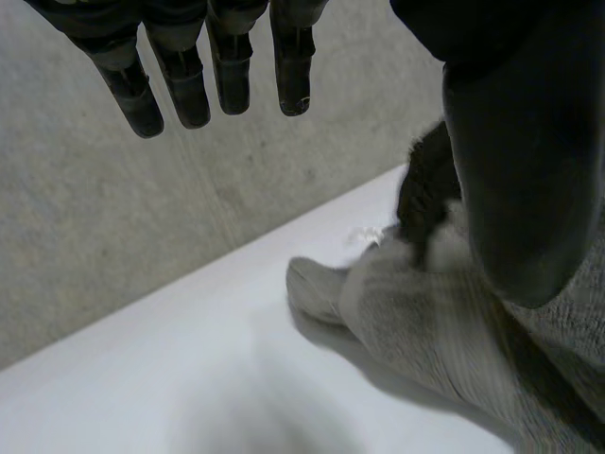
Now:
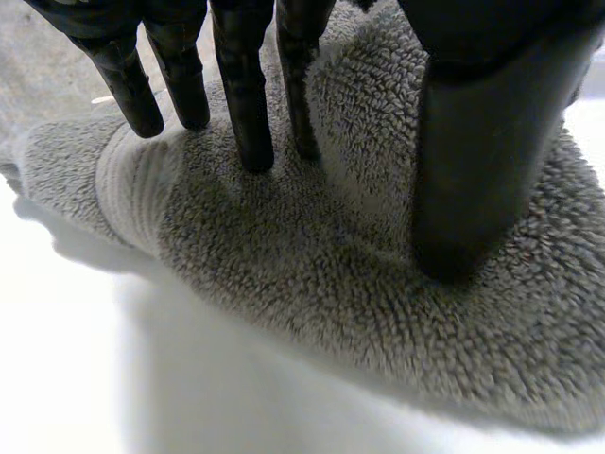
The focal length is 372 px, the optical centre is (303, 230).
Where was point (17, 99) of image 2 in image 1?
[238, 218]
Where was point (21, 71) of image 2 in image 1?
[242, 197]
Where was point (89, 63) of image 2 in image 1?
[285, 184]
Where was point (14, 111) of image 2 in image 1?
[235, 227]
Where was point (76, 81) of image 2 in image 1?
[276, 199]
